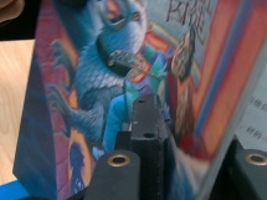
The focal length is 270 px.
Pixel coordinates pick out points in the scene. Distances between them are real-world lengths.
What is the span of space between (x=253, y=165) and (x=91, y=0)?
0.419 ft

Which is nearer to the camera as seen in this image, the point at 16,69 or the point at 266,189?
the point at 266,189

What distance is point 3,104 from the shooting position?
0.36 meters

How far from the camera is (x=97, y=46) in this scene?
155 mm

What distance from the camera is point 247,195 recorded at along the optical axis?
0.06 meters

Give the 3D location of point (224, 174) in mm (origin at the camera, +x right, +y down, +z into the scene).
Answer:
(26, 22, 77)

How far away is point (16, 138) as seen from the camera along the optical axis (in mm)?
308

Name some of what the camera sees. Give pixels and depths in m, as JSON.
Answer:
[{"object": "cover", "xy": [135, 41], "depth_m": 0.135}]

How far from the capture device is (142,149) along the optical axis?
7.6cm

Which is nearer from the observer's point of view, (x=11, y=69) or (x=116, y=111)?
(x=116, y=111)

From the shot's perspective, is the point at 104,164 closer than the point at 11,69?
Yes

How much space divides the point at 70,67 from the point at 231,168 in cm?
12.6

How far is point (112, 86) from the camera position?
0.483 feet

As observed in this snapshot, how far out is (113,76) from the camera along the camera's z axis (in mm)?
147

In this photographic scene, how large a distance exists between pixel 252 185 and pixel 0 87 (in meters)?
0.40

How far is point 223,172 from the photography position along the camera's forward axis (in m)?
0.08

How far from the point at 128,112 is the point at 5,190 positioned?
6.57 inches

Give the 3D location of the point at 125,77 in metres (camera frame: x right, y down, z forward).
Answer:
(-0.004, -0.012, 0.141)
